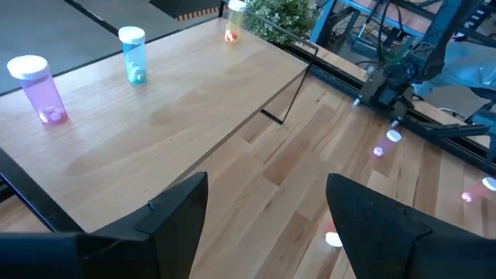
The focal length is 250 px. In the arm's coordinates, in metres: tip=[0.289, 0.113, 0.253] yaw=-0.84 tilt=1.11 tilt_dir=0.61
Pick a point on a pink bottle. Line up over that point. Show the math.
Pink bottle: at (39, 88)
Spot straight below the gripper: below the image
Gap right in the image ~ -0.182 m
Gap up in the image ~ 0.121 m
Image right, in the arm's axes = (cos(yaw), sin(yaw)) = (cos(-0.84), sin(-0.84)) = (0.667, -0.745)
Image up, in the arm's axes = (-sin(yaw), cos(yaw)) = (0.745, 0.667)
Move = gap right * image right + gap up * image up = -0.182 * (0.667, -0.745) + 0.121 * (0.745, 0.667) = (-0.031, 0.216) m
New position = tip + move = (0.289, 0.113) + (-0.031, 0.216) = (0.258, 0.329) m
Distance to move = sqrt((-0.031)**2 + 0.216**2) = 0.218 m
Lined up before the move (within 0.02 m)? 0.218 >= 0.02, so no
